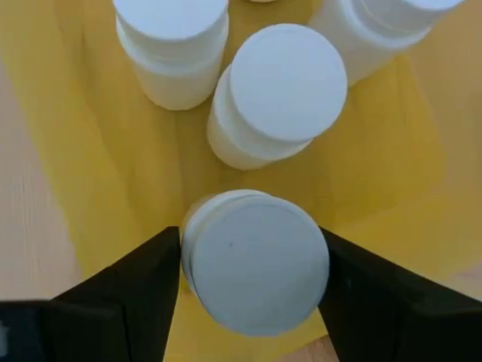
> Would a person facing the camera see the cap at pixel [288, 79] to the right of the bottle at pixel [172, 31]?
no
> Suppose the camera faces due south. Is the cap at pixel [288, 79] on the west or east side of the bottle at pixel [172, 31]?
west
